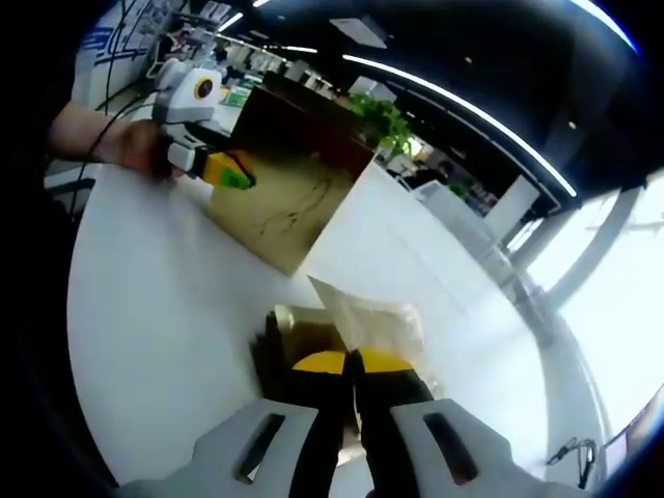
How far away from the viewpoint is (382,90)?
4186mm

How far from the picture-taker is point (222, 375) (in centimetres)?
11.7

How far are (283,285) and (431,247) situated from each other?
20.41 inches

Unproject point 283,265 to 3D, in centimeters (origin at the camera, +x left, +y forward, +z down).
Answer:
(6.8, 22.0, 1.6)

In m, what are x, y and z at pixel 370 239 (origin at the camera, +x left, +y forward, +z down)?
(-0.041, 0.421, -0.020)

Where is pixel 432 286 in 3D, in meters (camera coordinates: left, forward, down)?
(-0.170, 0.428, 0.077)

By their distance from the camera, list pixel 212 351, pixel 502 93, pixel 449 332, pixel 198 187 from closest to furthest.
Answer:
1. pixel 212 351
2. pixel 198 187
3. pixel 449 332
4. pixel 502 93

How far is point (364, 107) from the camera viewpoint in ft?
2.475

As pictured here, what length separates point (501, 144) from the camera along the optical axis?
135.92 inches

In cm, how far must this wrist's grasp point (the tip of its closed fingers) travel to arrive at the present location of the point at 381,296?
17.9

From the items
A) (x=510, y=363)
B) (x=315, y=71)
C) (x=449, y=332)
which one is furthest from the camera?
(x=315, y=71)

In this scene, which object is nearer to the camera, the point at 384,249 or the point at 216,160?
the point at 216,160

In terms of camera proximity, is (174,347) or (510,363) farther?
(510,363)

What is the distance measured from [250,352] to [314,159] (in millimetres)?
159

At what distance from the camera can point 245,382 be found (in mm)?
124

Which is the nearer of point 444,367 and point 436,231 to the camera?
point 444,367

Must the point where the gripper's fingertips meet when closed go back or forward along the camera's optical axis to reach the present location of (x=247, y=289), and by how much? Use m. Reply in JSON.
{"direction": "forward", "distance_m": 0.057}

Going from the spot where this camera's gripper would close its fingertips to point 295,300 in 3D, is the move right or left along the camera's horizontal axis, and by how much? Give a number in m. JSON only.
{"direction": "left", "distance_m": 0.065}

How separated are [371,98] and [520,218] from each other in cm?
507.4

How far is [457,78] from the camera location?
251.4 cm

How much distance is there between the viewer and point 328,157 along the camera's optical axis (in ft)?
0.524

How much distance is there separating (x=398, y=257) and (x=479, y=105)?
4135 millimetres

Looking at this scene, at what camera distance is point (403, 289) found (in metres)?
0.350

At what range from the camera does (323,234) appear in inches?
13.04

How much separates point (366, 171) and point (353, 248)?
64.6 cm

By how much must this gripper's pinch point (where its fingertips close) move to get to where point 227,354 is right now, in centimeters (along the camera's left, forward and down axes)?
(10.2, 0.4, 2.2)

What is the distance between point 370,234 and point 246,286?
29.0cm
